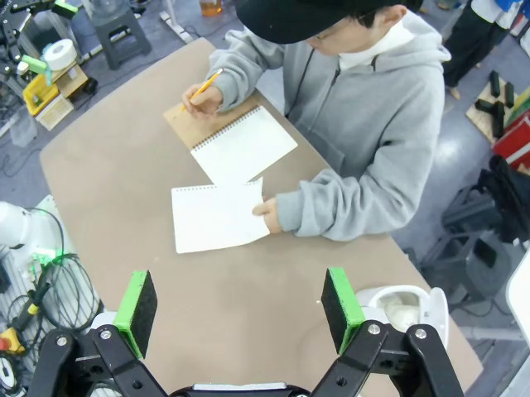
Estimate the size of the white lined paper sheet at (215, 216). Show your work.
True span ~ 16.7 cm
Edge pixels: (174, 221), (251, 212)
Span in pixels = sqrt((251 - 174)**2 + (221 - 212)**2) = 78 px
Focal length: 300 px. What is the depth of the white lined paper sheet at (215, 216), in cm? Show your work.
Distance from the camera = focal length * true span / span in pixels = 300 * 16.7 / 78 = 64.2 cm
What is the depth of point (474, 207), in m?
1.275
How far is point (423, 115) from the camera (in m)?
0.465
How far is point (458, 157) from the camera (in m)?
1.701
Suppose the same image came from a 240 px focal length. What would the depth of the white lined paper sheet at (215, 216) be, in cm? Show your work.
Distance from the camera = focal length * true span / span in pixels = 240 * 16.7 / 78 = 51.4 cm
